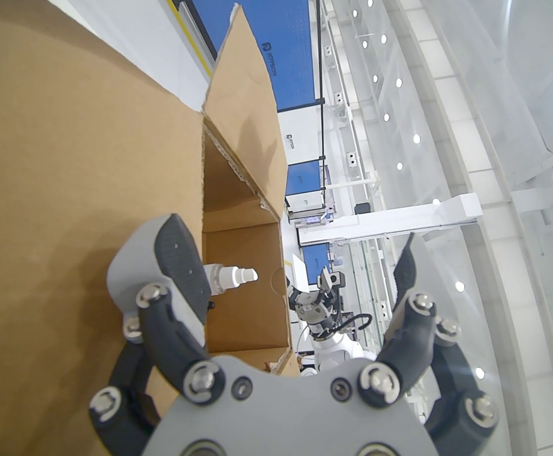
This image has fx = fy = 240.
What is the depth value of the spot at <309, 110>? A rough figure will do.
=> 3.02 meters
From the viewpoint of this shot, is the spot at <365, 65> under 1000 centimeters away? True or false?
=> true
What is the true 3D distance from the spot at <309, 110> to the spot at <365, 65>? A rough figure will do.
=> 5.05 meters
